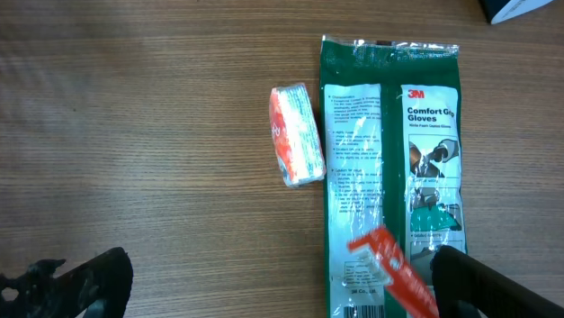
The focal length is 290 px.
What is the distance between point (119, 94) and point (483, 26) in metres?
0.36

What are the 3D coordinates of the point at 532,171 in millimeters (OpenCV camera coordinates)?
(251, 13, 287)

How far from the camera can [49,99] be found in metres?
0.25

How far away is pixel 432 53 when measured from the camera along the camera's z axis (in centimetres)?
28.2

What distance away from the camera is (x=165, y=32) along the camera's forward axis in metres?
0.26

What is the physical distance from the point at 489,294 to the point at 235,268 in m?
0.21

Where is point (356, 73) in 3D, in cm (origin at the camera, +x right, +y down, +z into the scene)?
(6.9, -7.9, 26.9)

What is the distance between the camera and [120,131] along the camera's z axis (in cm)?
25.0

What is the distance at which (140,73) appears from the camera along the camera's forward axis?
0.26 meters

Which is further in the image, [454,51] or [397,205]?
[454,51]

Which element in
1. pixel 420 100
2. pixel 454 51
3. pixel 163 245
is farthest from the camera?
pixel 454 51

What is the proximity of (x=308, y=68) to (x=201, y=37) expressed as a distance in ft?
0.34

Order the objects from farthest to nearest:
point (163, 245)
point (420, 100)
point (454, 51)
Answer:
point (454, 51) > point (420, 100) > point (163, 245)

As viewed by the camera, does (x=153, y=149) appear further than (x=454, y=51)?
No

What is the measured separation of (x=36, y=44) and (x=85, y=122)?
8.0cm

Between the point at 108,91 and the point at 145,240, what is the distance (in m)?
0.13

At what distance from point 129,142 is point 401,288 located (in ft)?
0.85

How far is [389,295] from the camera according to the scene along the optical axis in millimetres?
242

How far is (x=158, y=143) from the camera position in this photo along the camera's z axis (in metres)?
0.25

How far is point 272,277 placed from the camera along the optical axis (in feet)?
0.82

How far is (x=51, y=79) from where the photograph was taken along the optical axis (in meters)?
0.25

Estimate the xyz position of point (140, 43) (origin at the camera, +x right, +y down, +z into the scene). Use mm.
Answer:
(-125, -102, 259)
